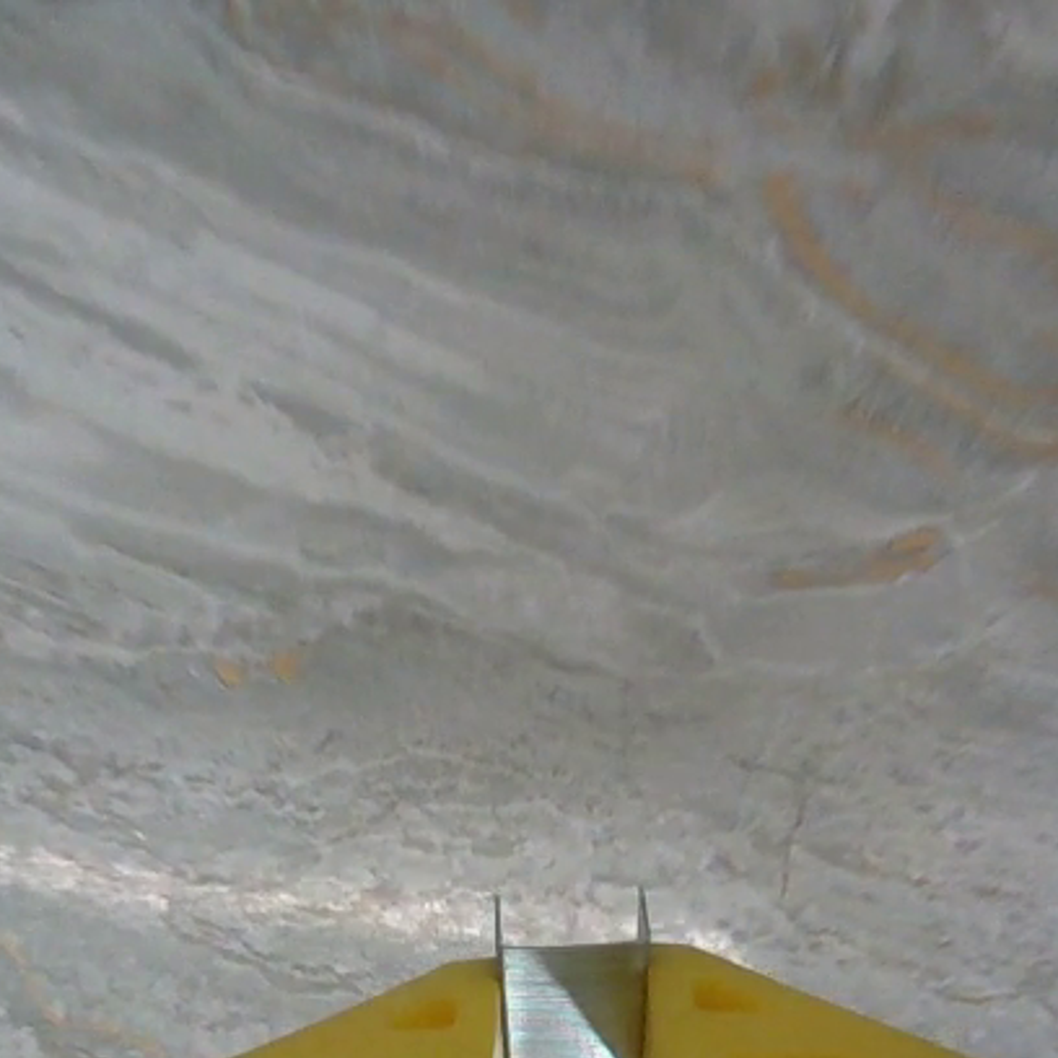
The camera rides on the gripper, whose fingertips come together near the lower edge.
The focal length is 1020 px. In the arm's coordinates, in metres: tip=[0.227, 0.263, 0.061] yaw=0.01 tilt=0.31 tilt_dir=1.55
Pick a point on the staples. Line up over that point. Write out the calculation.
Staples: at (569, 1038)
Going straight down, the gripper lands at: (575, 1006)
Error right in the image ≈ 0.000 m
Error up in the image ≈ -0.002 m
Image right, in the arm's axes = (cos(yaw), sin(yaw)) = (cos(0.01), sin(0.01)) = (1.000, 0.010)
Image up, in the arm's axes = (-sin(yaw), cos(yaw)) = (-0.010, 1.000)
Move = error right × image right + error up × image up = 0.000 × (1.000, 0.010) + (-0.002) × (-0.010, 1.000) = (0.000, -0.002) m
Target = tip + move = (0.227, 0.263) + (0.000, -0.002) = (0.227, 0.261) m
Distance to move = √(0.000² + (-0.002)²) = 0.002 m
Lined up to begin with (within 0.02 m)? 0.002 < 0.02, so yes
